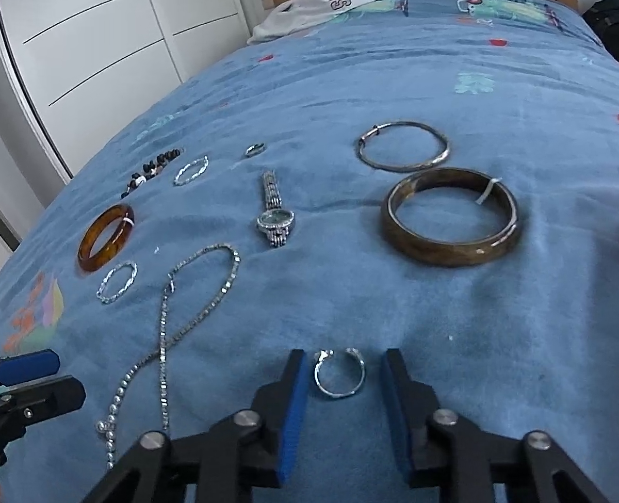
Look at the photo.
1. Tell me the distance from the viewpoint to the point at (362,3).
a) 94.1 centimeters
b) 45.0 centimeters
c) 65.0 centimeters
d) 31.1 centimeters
a
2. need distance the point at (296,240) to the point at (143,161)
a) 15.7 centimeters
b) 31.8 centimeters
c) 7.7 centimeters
b
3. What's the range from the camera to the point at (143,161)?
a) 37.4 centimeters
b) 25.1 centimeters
a
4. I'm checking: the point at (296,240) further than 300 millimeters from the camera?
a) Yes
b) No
b
